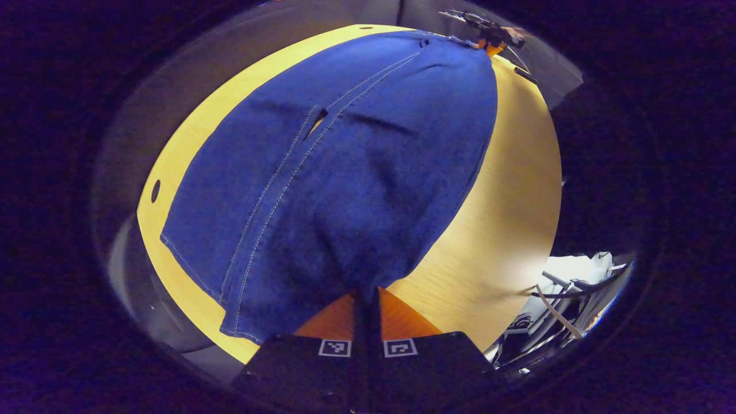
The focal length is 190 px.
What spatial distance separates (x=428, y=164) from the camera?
16.9cm

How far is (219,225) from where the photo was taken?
156mm

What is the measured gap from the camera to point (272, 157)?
6.74 inches

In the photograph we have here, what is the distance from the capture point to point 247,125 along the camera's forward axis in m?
0.177

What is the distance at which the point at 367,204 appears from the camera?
0.161 m

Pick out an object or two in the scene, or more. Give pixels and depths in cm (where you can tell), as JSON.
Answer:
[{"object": "yellow wooden table", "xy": [506, 218], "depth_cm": 16.2}, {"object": "cuffs", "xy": [230, 322]}]

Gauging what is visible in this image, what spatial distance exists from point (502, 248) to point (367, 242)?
0.484 ft

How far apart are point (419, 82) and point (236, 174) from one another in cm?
27.8

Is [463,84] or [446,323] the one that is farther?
[463,84]

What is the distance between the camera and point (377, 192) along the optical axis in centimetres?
16.4

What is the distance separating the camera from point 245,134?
0.572 feet

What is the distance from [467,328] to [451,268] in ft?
0.299

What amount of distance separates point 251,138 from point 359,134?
0.429 ft

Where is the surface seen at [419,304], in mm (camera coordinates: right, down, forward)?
(50, 101, 149)

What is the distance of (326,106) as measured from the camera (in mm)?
182

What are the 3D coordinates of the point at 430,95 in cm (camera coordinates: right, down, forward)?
(8.4, -17.3, 19.0)
